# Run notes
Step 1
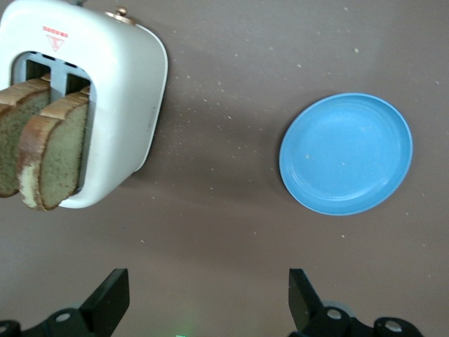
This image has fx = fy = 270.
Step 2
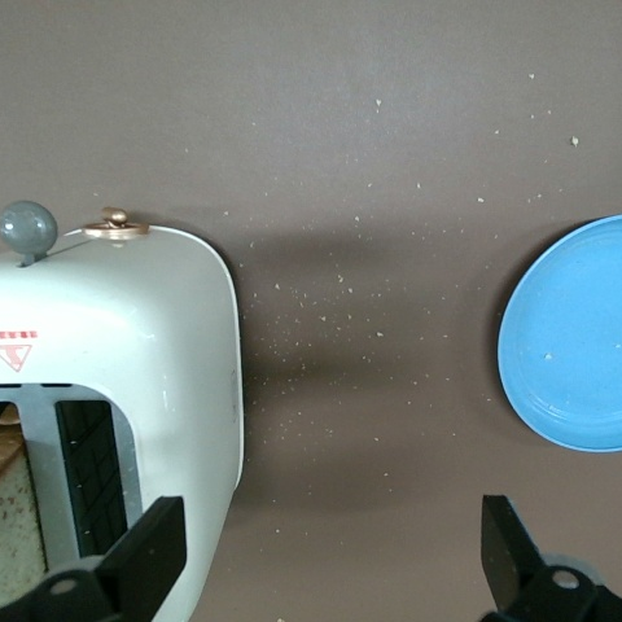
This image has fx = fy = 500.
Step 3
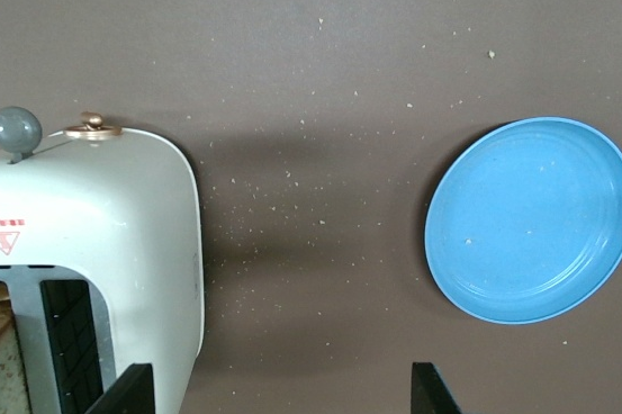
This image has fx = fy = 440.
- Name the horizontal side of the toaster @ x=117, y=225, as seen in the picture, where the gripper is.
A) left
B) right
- B
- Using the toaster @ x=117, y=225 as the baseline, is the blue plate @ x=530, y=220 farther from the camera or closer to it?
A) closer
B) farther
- B
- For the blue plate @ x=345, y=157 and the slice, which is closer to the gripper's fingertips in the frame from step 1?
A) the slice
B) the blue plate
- A
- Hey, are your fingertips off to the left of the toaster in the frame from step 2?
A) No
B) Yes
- A
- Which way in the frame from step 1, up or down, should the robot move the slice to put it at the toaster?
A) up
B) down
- A
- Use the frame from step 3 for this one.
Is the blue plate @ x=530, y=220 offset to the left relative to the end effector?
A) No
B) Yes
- A
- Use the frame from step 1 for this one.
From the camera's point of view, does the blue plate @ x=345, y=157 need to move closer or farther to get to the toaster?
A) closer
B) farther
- A
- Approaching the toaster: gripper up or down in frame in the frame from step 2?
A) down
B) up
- B
